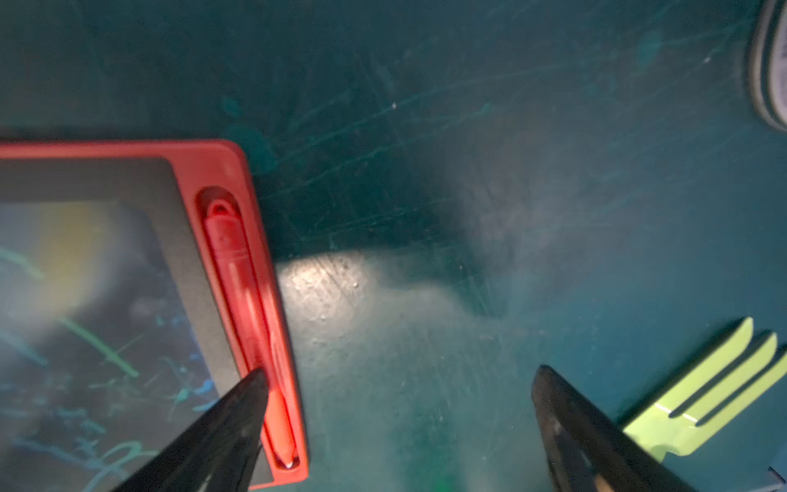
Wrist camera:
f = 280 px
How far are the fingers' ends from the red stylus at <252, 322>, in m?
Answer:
0.052
